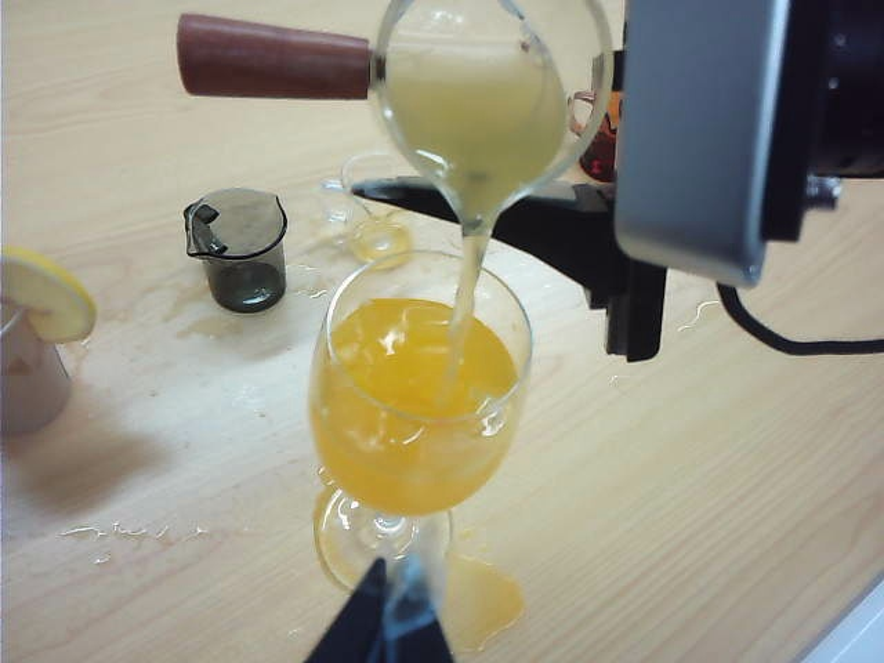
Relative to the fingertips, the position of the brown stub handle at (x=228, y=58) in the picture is higher.
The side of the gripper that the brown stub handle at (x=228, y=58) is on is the left.
